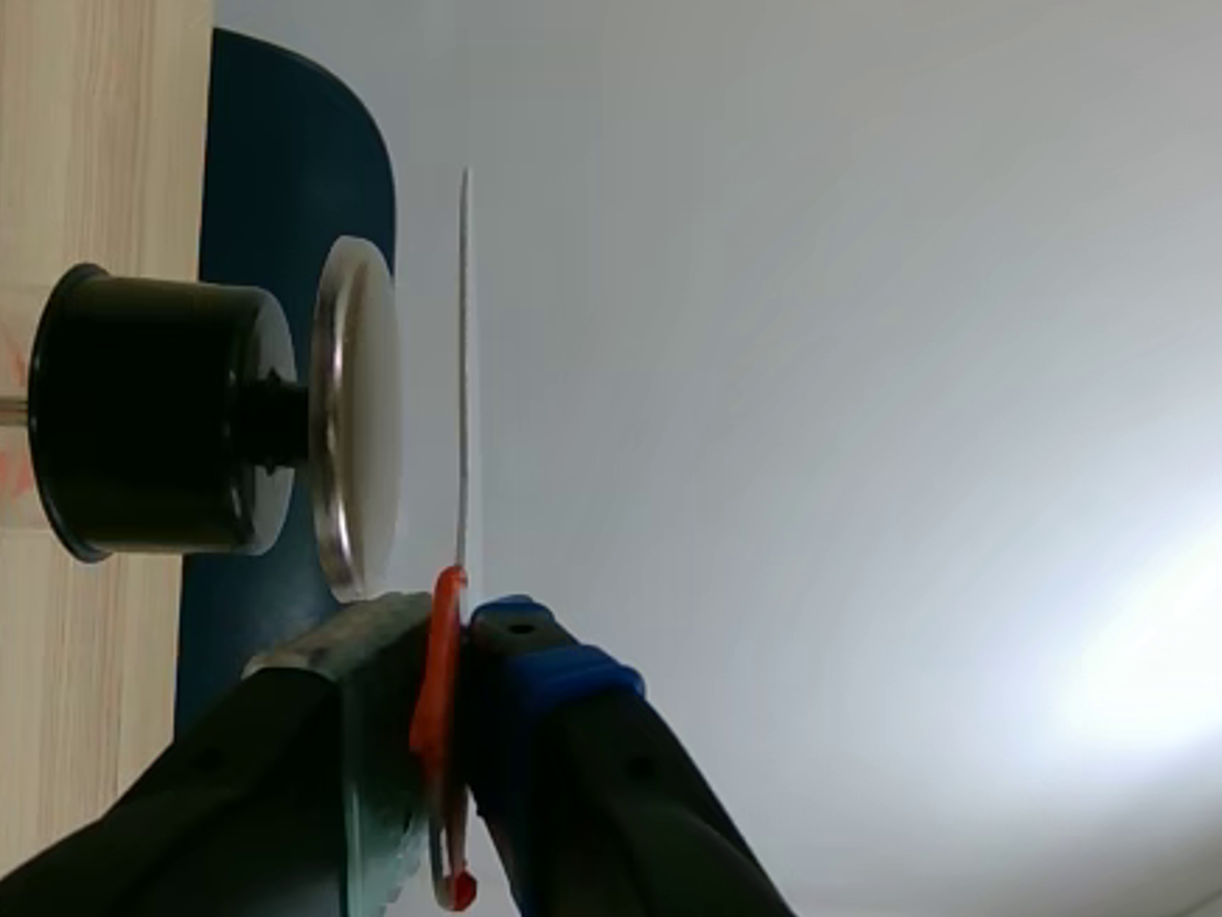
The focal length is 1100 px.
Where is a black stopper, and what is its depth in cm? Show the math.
Pixel: (166, 408)
Opposite edges: (29, 412), (306, 412)
Span in pixels = 306 - 29 = 277 px
True span ≈ 3.5 cm
Depth = focal length · true span / span in pixels = 1100 · 3.5 / 277 = 13.9 cm
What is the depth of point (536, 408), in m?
1.304
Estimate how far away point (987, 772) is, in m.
1.956
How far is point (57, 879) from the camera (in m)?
0.072
